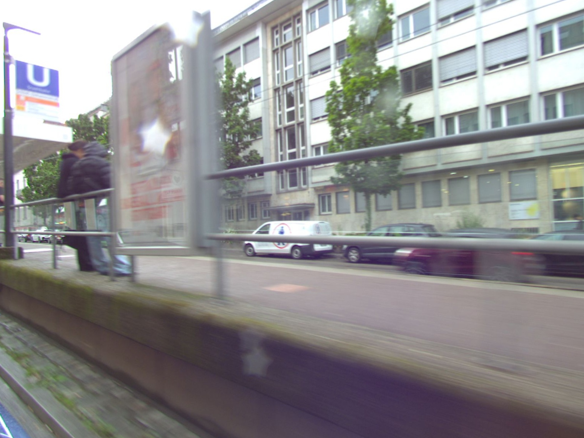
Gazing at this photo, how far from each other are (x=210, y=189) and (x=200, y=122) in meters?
0.48

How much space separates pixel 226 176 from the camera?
268 cm

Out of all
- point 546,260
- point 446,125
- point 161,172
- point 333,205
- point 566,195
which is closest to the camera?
point 566,195

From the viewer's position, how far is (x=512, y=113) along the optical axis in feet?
4.64

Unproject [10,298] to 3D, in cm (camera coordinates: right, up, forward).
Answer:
(-429, -118, 594)

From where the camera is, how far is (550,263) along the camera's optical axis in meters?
9.10

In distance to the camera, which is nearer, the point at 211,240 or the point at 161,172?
the point at 211,240

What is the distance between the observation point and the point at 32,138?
9.64 meters

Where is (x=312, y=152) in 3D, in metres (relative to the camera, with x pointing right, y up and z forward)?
(0.11, 0.36, 2.14)

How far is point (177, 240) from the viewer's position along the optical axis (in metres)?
2.93

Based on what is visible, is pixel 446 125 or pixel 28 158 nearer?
pixel 446 125

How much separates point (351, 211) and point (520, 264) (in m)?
9.44

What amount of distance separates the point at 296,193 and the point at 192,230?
103 centimetres

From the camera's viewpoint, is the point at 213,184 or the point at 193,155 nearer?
the point at 213,184

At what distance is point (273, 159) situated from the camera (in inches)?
83.5

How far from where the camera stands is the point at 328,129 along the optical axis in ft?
6.65

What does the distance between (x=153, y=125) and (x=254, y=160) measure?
4.37 ft

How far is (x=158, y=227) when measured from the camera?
3136 mm

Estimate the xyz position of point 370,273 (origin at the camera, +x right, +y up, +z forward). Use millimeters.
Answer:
(2320, -1576, 11241)

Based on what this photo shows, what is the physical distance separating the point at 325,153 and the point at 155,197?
1740 millimetres

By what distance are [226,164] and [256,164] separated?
244mm

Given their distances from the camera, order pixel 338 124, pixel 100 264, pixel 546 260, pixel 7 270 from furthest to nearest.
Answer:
pixel 546 260 → pixel 7 270 → pixel 100 264 → pixel 338 124

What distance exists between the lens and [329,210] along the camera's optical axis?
203cm
